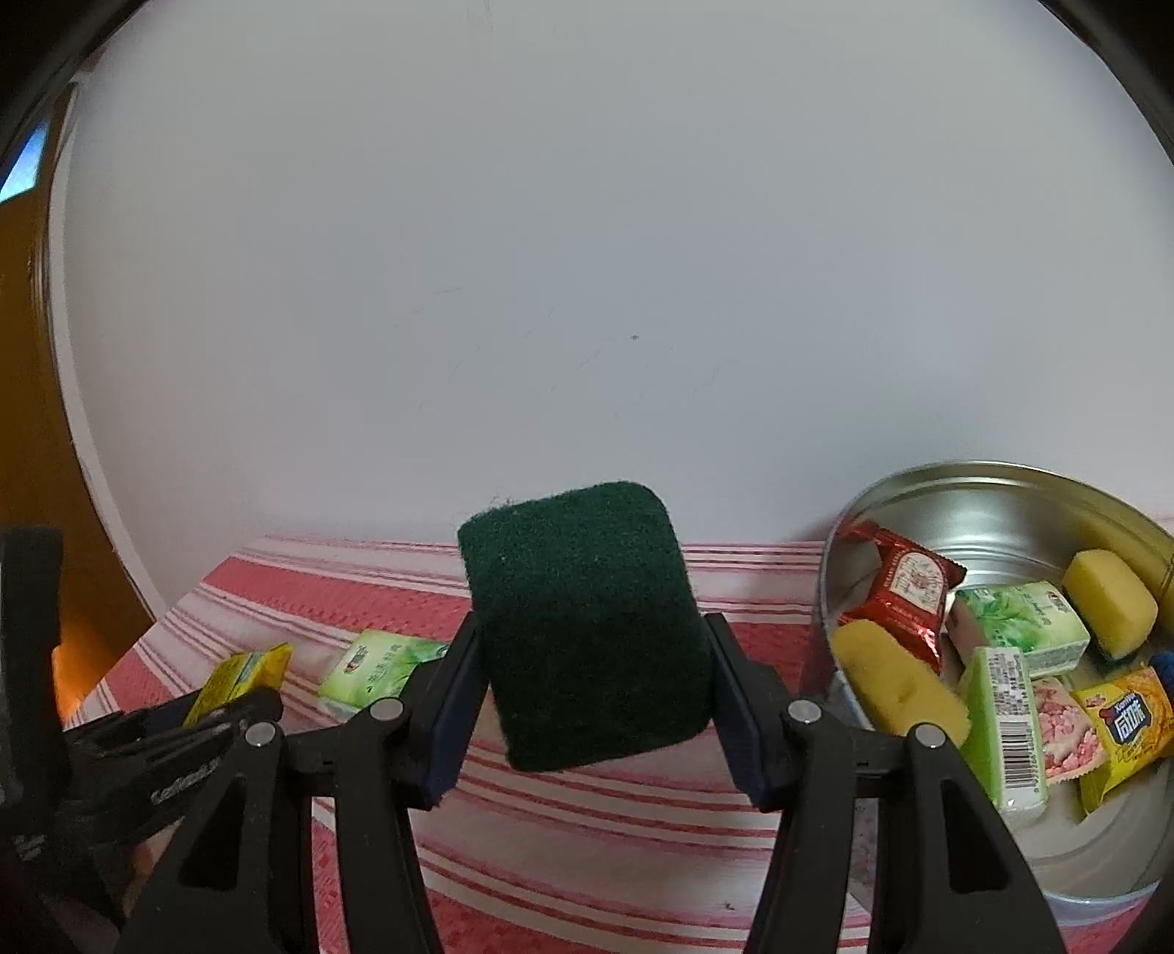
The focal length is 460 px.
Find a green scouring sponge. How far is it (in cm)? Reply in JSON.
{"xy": [596, 660], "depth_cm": 9.7}
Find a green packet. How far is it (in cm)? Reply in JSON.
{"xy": [376, 667], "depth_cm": 20.2}
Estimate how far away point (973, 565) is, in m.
0.20
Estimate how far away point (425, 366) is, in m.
0.29
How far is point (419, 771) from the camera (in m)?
0.06
